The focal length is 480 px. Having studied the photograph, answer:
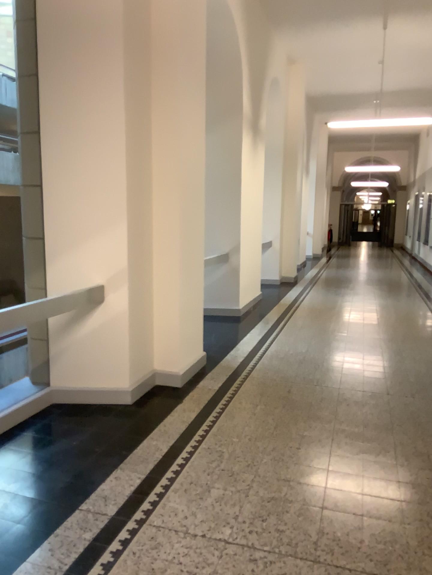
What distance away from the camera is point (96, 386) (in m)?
3.79

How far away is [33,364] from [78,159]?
1620mm

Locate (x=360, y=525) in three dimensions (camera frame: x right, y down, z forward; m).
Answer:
(0.70, 1.18, 2.34)

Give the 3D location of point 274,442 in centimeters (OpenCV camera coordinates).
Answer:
(38, 105, 318)

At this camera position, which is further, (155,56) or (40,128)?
(155,56)

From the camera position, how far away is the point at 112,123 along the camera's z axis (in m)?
3.49

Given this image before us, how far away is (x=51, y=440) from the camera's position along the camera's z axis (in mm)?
3158

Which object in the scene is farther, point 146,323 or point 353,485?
point 146,323

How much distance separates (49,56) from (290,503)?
3339 mm

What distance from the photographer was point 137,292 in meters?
3.82

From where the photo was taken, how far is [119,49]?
3416 mm

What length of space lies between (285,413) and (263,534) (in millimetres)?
1430

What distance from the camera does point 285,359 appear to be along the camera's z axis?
4941mm

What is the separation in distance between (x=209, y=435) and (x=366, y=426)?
3.75 feet

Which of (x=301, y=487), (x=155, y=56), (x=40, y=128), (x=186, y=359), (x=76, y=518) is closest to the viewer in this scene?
(x=76, y=518)

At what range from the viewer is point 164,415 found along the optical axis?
3.60 metres

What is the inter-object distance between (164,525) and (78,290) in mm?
1876

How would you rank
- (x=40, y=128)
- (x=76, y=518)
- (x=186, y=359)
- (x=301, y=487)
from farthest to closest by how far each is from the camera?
(x=186, y=359)
(x=40, y=128)
(x=301, y=487)
(x=76, y=518)

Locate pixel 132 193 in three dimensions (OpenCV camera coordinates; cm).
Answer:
(-65, -72, 369)

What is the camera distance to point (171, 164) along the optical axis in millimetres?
4059

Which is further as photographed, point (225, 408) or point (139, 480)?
point (225, 408)

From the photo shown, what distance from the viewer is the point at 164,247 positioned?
4109mm

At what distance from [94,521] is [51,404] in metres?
1.56
